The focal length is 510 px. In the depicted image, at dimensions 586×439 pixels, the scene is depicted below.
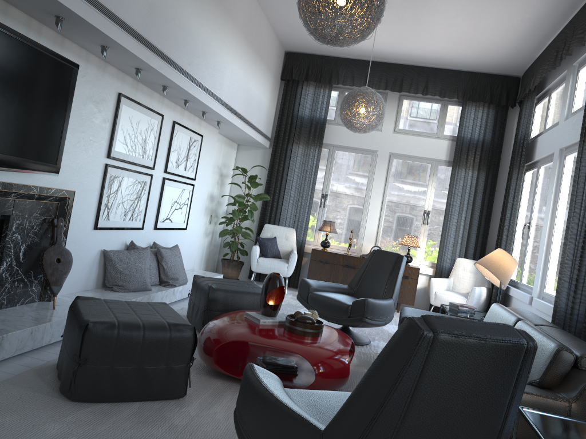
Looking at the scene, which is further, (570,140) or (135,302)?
(570,140)

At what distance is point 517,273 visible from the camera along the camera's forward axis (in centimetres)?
598

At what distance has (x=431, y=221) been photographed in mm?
6900

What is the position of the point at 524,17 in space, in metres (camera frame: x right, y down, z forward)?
(2.28, -1.79, 4.99)

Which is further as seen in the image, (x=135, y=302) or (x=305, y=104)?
(x=305, y=104)

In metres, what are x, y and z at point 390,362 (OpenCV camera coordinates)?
(0.24, 0.41, 1.27)

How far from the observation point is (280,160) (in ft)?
23.6

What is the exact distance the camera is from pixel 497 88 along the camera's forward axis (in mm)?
6677

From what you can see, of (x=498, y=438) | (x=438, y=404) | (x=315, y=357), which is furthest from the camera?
(x=315, y=357)

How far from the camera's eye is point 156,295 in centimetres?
434

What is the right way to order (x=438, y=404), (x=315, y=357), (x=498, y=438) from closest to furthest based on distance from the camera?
1. (x=438, y=404)
2. (x=498, y=438)
3. (x=315, y=357)

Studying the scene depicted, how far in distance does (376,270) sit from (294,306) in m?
1.26

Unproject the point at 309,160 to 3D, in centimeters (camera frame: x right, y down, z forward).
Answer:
(23, -54, 712)

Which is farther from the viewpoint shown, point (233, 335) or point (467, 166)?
point (467, 166)

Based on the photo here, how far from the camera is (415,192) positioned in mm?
6959

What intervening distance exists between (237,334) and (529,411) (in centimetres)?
155

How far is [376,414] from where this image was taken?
50.3 inches

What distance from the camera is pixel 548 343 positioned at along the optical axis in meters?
2.45

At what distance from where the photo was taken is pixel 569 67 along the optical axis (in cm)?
507

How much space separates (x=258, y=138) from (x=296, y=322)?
3.97 metres

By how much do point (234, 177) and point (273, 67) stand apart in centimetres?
168

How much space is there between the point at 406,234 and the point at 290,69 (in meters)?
2.82

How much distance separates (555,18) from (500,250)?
7.87ft
